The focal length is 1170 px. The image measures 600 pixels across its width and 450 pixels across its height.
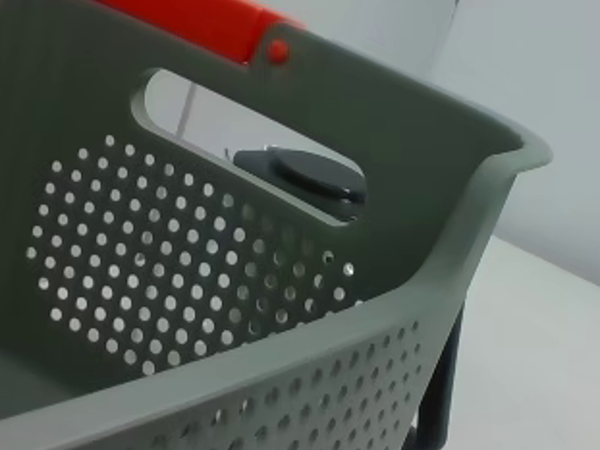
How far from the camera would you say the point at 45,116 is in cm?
49.5

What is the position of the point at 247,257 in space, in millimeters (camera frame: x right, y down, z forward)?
(-20, 13, 462)

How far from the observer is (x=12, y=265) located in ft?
1.682

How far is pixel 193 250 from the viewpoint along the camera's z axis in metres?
0.475

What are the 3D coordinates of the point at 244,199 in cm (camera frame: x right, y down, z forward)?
(-2.2, -1.0, 46.3)

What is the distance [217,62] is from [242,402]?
0.227 m

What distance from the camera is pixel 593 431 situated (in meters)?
0.672

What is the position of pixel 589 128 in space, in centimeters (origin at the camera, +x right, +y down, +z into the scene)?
(23.9, -8.0, 96.6)

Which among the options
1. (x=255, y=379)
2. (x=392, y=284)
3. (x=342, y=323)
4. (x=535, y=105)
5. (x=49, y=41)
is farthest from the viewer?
(x=535, y=105)

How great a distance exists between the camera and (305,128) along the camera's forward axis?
44.3 centimetres

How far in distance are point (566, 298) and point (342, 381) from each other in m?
0.612

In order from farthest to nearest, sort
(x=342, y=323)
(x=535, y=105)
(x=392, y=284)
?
(x=535, y=105), (x=392, y=284), (x=342, y=323)

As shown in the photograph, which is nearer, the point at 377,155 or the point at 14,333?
the point at 377,155

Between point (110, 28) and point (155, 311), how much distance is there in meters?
0.118

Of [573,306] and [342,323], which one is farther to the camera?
[573,306]

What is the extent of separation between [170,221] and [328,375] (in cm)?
19.7

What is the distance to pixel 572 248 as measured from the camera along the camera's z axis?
3.248 ft

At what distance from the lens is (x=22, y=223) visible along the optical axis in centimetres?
50.8

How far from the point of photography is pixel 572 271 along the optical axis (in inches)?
39.36

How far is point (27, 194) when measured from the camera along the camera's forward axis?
50.4cm

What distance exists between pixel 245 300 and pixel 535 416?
26.8 centimetres

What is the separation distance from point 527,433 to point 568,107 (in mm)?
402

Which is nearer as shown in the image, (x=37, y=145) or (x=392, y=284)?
(x=392, y=284)
